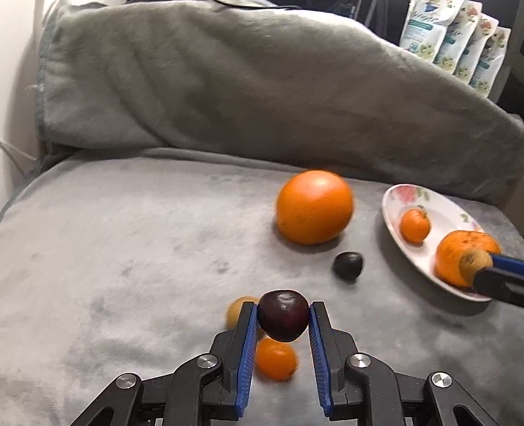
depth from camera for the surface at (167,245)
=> 21.7 cm
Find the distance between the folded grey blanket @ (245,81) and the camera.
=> 26.8 cm
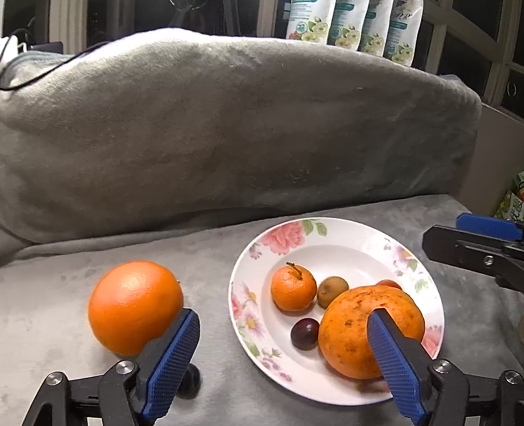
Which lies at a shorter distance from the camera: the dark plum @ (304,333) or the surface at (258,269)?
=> The dark plum @ (304,333)
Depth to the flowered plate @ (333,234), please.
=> 26.0 cm
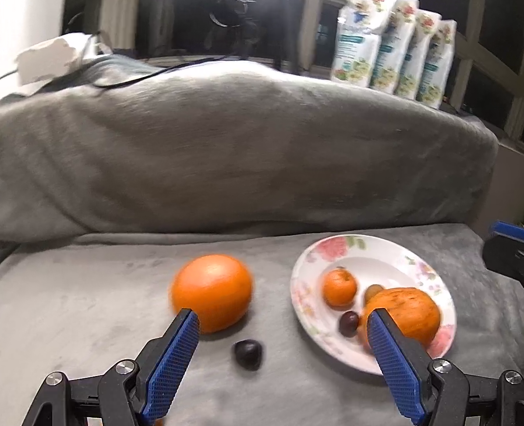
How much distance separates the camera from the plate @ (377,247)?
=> 30.5 cm
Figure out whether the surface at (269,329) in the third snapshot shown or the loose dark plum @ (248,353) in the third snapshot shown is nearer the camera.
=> The loose dark plum @ (248,353) in the third snapshot shown
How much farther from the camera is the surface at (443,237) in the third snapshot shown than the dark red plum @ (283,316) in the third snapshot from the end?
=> 27.5 cm
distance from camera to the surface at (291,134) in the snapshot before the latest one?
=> 26.4 cm
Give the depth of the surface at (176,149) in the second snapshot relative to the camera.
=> 23.1 cm
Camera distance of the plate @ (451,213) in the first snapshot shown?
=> 30.3 cm
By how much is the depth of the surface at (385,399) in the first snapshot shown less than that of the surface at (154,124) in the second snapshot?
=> 15.8 cm
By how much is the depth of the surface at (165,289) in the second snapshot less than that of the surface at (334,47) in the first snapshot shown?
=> 7.8 cm
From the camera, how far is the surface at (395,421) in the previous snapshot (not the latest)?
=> 13.0 cm
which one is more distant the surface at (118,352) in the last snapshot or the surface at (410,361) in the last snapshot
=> The surface at (118,352) in the last snapshot
